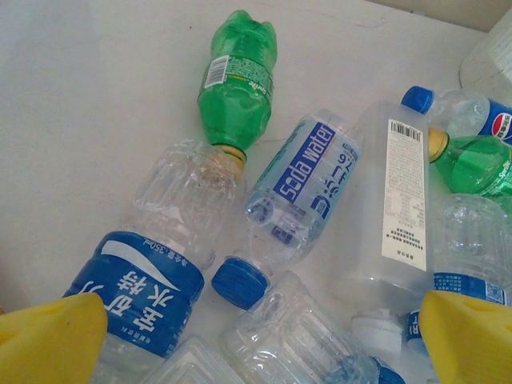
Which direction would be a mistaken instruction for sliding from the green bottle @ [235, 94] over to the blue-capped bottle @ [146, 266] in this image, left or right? Right.
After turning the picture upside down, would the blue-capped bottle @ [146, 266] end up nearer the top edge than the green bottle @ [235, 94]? Yes.
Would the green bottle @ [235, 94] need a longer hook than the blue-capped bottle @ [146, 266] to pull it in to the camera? Yes.
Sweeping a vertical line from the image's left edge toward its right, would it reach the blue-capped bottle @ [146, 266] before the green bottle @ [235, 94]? Yes.
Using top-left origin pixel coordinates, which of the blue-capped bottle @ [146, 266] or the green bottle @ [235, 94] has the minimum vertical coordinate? The green bottle.
